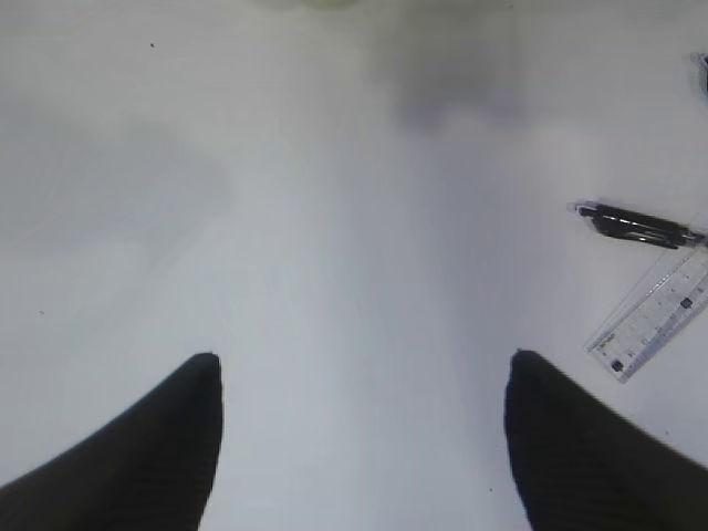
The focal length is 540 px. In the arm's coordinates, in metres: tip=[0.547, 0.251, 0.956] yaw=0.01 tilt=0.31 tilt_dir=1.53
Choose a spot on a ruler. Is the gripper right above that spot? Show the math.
Ruler: at (655, 315)
Going straight down, the gripper lands at: (354, 285)
Gap right in the image ≈ 0.168 m
Gap up in the image ≈ -0.016 m
Image right, in the arm's axes = (cos(yaw), sin(yaw)) = (cos(0.01), sin(0.01)) = (1.000, 0.010)
Image up, in the arm's axes = (-sin(yaw), cos(yaw)) = (-0.010, 1.000)
Move = gap right × image right + gap up × image up = 0.168 × (1.000, 0.010) + (-0.016) × (-0.010, 1.000) = (0.168, -0.014) m
Goal = tip + move = (0.547, 0.251) + (0.168, -0.014) = (0.715, 0.237) m
Distance to move = √(0.168² + (-0.014)²) = 0.169 m
Lined up (within 0.02 m)? 0.169 ≥ 0.02, so no
